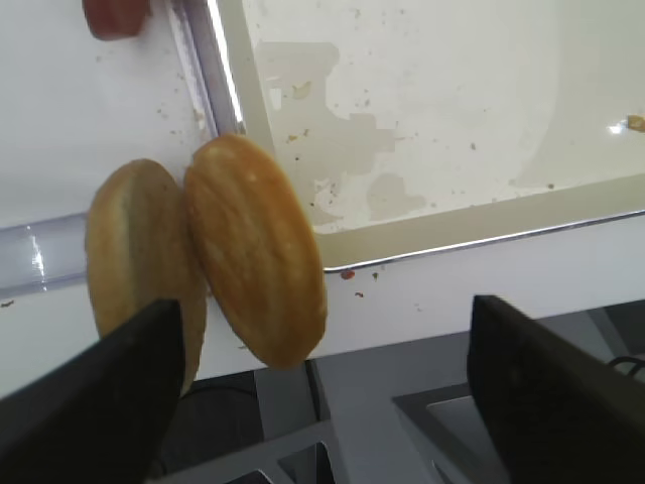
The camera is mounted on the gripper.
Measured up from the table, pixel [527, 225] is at 2 centimeters.
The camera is 23 centimeters above the table.
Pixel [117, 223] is 8 centimeters above the table.
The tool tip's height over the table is 13 centimeters.
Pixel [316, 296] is 9 centimeters above the table.
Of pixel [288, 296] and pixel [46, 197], pixel [46, 197] is lower.
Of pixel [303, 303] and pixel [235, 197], pixel [235, 197] is lower.
